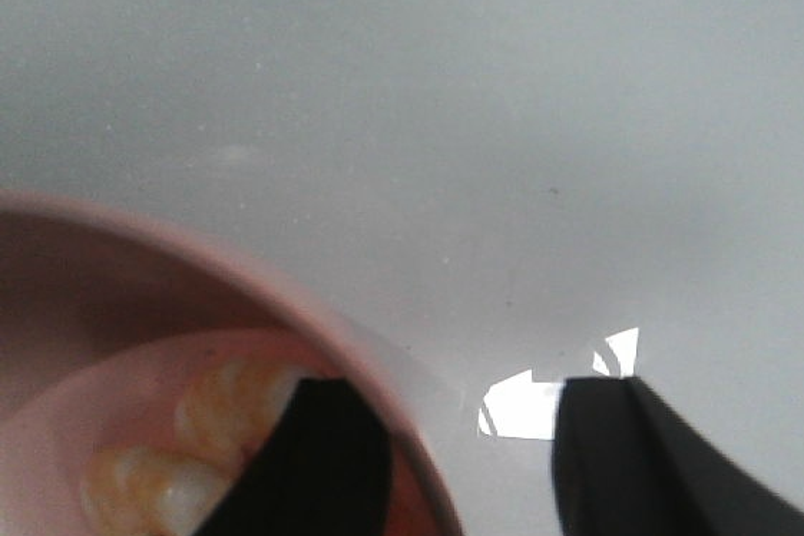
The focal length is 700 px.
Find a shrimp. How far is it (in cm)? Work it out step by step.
Location: (231, 407)
Edges: (193, 454), (266, 361)
Size in pixels = sqrt((266 - 193)**2 + (454 - 361)**2) = 118 px
Real size ~ 2.2 cm
Depth = focal length * real size / size in pixels = 700 * 2.2 / 118 = 13.1 cm
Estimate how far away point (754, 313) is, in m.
0.16
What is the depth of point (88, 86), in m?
0.15
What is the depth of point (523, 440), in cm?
16.1
